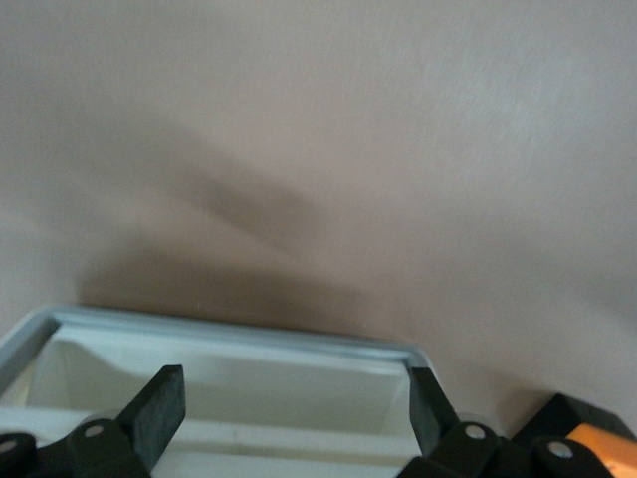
### Give me the direct distance from the spot at pixel <6, 326> to the nearly shut drawer at pixel <230, 373>.
approx. 173 millimetres

### Which is nearer in depth, the spot at pixel <259, 34> or the spot at pixel <609, 259>?
the spot at pixel <259, 34>

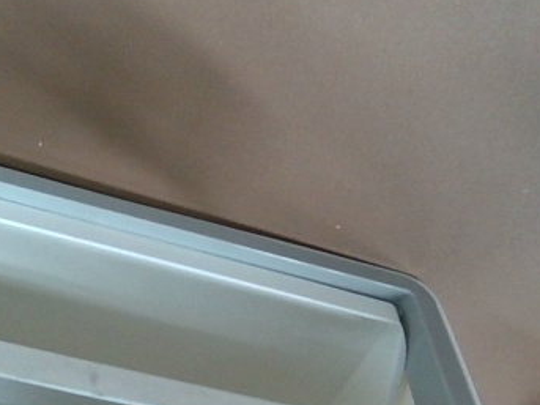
### Give me the direct distance from the spot at pixel <82, 189> to the spot at pixel <463, 59>.
approx. 148 millimetres

